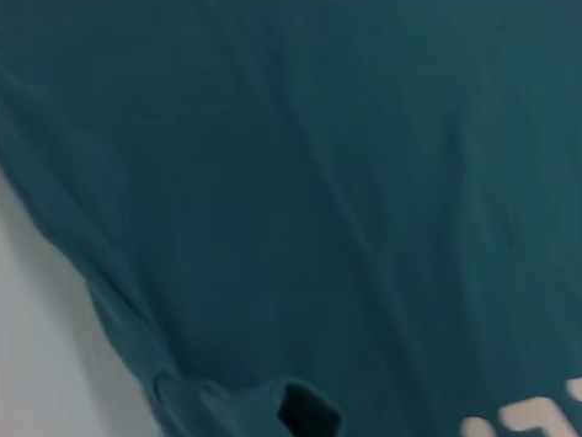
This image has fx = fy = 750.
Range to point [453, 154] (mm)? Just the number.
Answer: 439
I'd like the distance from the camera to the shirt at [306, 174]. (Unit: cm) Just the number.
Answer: 39.5
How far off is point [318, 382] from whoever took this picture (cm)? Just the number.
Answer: 31.1
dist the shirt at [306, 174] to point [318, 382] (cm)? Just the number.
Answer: 12.4
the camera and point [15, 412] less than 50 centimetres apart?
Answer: yes
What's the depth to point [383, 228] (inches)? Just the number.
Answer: 15.1
